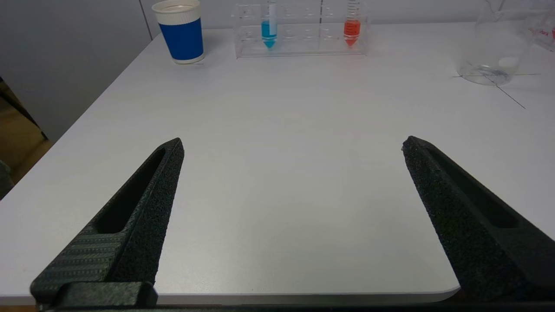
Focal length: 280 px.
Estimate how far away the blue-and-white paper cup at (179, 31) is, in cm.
45.9
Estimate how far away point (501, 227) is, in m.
0.07
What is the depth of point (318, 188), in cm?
27.5
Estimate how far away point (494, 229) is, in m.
0.07
